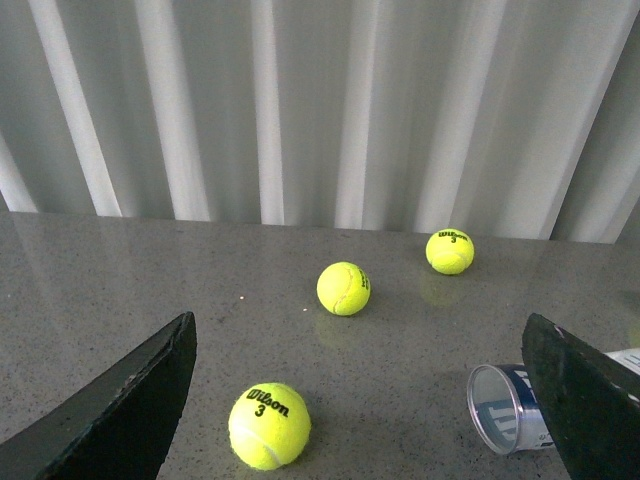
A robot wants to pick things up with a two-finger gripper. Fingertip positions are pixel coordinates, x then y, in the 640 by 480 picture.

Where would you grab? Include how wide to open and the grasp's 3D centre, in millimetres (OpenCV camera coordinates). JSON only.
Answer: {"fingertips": [[423, 253], [479, 257]], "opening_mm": 82, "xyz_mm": [193, 14, 584]}

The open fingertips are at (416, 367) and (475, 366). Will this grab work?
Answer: No

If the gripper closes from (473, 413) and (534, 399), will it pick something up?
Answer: Yes

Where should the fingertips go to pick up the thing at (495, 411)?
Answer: [[457, 374], [546, 415]]

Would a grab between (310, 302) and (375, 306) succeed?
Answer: No

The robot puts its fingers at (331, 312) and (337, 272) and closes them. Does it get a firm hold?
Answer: Yes

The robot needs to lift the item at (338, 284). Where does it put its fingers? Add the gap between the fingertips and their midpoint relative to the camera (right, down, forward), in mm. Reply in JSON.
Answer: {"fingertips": [[312, 292], [373, 289]], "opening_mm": 78, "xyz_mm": [30, 56, 499]}

